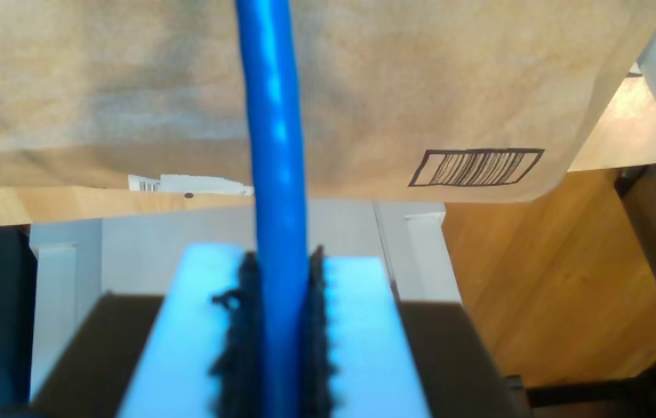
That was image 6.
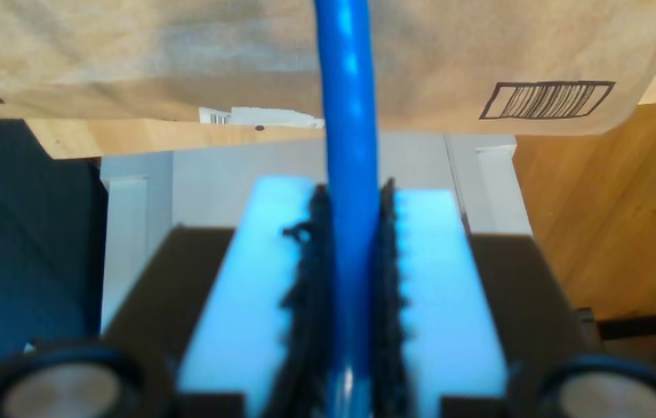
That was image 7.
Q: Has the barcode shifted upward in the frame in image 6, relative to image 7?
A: no
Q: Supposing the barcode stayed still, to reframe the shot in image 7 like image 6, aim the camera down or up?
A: up
